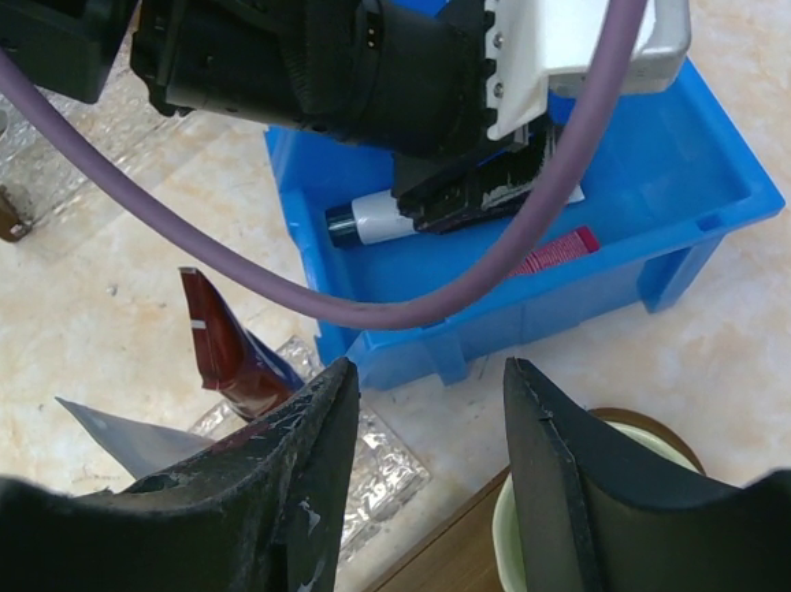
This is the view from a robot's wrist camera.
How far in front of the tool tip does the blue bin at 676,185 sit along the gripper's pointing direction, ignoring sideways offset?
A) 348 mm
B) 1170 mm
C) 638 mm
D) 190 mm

D) 190 mm

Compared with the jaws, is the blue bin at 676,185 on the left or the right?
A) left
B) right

B) right

